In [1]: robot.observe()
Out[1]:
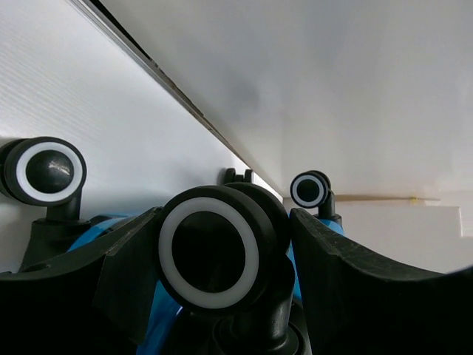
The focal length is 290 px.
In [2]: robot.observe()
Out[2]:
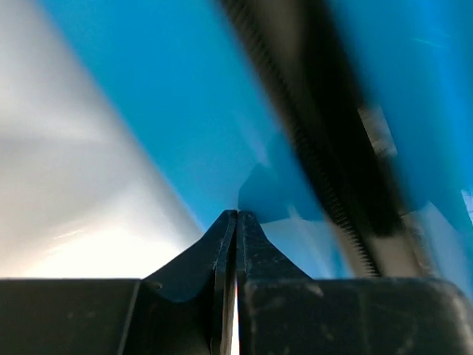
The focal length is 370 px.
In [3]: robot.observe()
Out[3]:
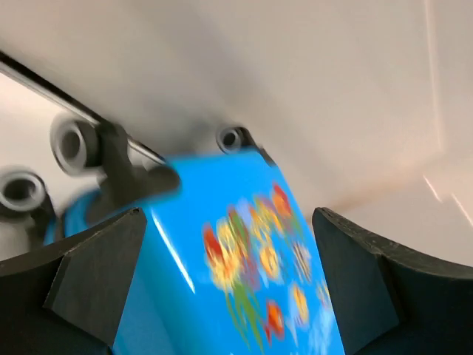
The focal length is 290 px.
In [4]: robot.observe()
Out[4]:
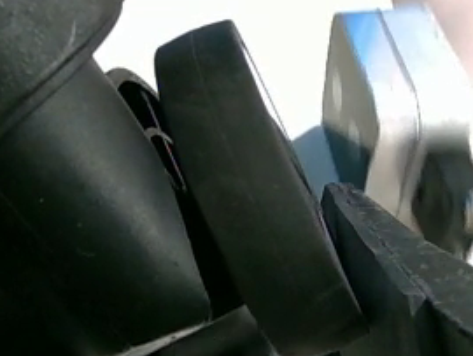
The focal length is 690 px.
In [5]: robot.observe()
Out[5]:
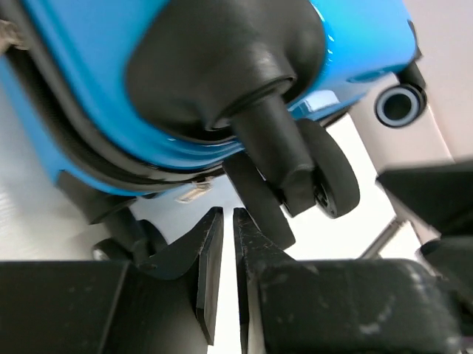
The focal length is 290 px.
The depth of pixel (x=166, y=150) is 6 inches.
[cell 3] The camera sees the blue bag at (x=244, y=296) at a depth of 11 inches.
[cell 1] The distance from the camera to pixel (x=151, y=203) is 15 inches.
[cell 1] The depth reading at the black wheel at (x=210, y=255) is 5 inches.
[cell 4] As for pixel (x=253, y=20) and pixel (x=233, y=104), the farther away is pixel (x=253, y=20).
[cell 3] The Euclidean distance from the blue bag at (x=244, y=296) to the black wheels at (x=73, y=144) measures 9 inches.
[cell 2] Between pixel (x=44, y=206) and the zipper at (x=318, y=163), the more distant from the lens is pixel (x=44, y=206).
